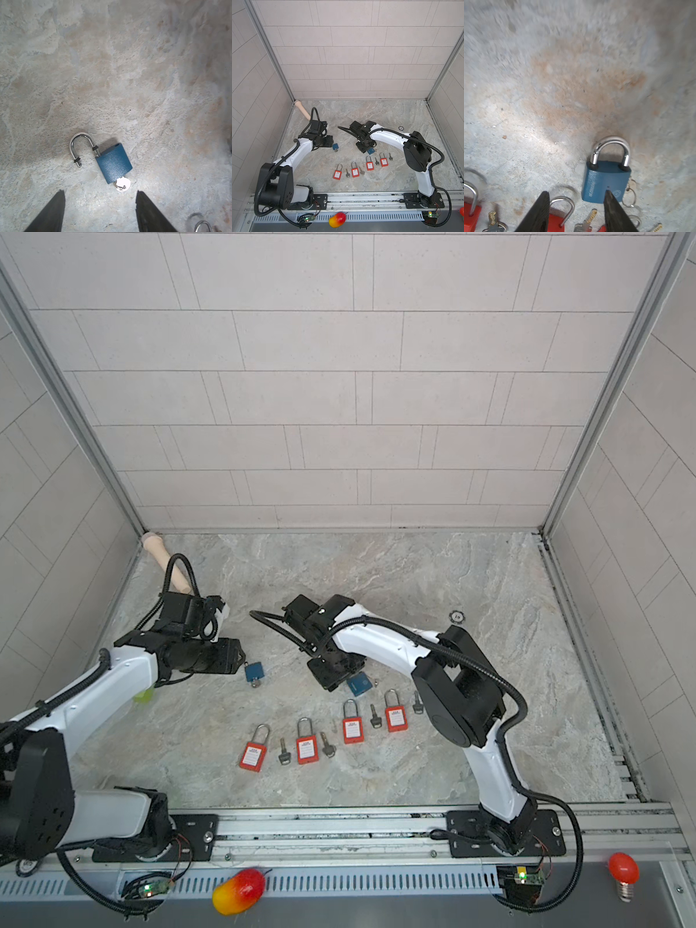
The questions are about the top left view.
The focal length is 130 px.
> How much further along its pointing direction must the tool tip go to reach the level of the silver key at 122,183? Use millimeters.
I'd say 56mm.
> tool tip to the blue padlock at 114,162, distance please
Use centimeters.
Roughly 6.7cm.
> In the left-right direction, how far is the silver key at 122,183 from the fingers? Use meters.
It's 0.031m to the right.
